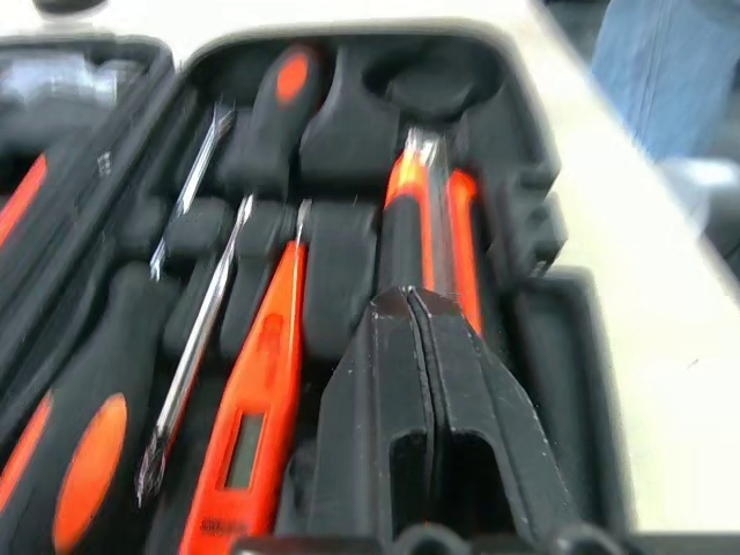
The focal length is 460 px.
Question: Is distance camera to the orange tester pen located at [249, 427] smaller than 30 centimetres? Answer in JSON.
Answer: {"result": true}

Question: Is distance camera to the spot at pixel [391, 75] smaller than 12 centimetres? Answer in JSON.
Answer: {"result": false}

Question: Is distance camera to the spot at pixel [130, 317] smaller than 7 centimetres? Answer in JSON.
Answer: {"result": false}

